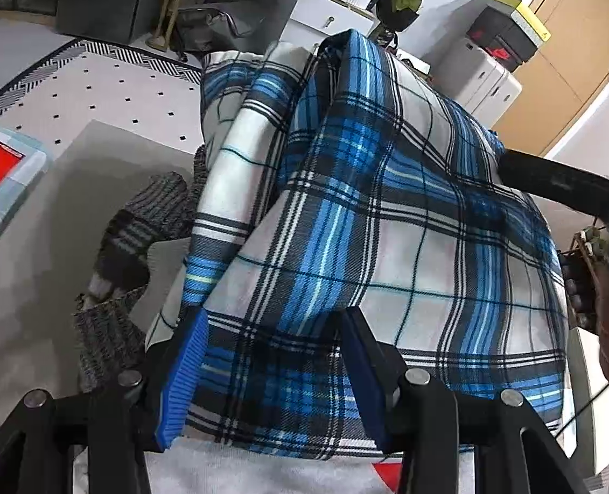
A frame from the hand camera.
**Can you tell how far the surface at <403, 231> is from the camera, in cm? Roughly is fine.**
It's 13 centimeters away.

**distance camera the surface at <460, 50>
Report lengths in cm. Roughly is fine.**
I'd estimate 135 centimeters.

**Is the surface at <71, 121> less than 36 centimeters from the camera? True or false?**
False.

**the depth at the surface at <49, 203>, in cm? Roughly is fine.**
23 centimeters from the camera.

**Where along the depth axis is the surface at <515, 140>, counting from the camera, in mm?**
Maybe 1877 millimeters.

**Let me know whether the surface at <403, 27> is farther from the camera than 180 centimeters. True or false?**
False.

